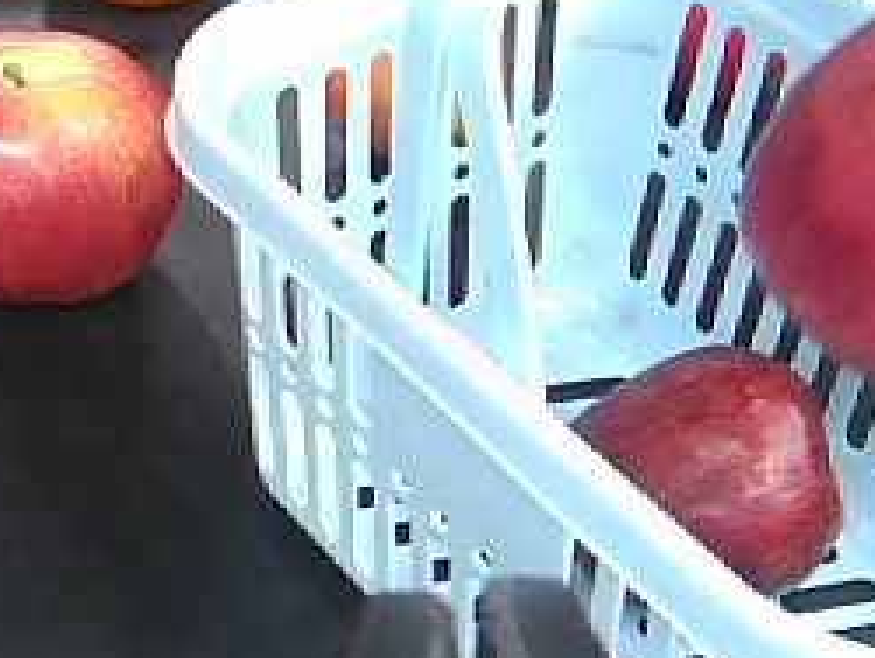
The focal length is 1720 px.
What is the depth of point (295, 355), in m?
0.451
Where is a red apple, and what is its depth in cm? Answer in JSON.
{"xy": [36, 183], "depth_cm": 54.1}
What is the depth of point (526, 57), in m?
0.536
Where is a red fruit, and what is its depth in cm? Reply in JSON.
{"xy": [722, 432], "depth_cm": 46.8}
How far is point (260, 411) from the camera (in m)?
0.491
